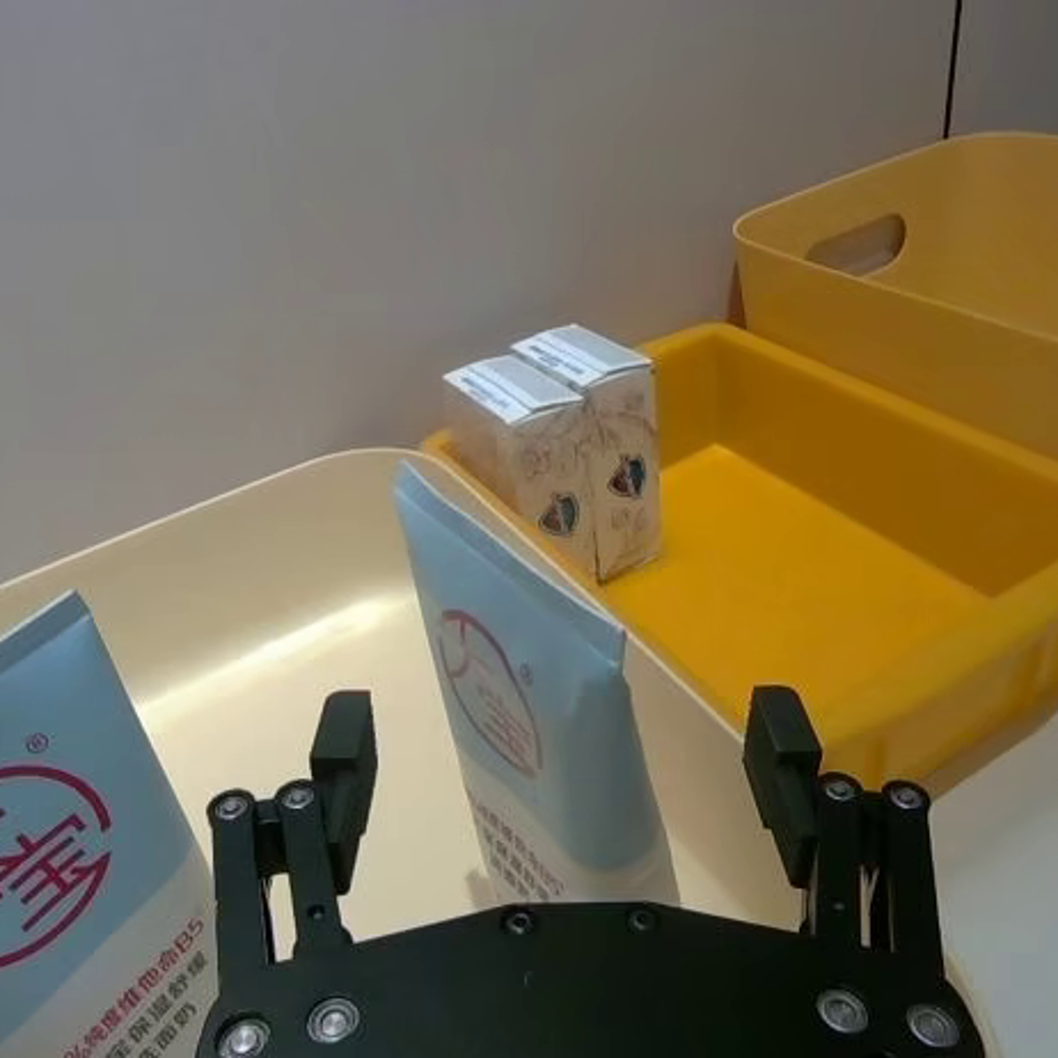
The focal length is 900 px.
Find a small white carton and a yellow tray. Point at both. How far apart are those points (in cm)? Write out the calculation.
Small white carton: at (591, 365), depth ≈ 37.3 cm
Yellow tray: at (871, 555), depth ≈ 41.0 cm
Difference across the image ≈ 15.2 cm
Depth difference = 41.0 - 37.3 = 3.7 cm
Total distance = √(difference across the image² + depth difference²) = √(15.2² + 3.7²) = 15.6 cm
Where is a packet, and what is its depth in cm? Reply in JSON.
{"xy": [8, 917], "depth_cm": 17.0}
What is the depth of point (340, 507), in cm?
41.2
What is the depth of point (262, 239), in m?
0.353
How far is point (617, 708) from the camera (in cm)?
15.2
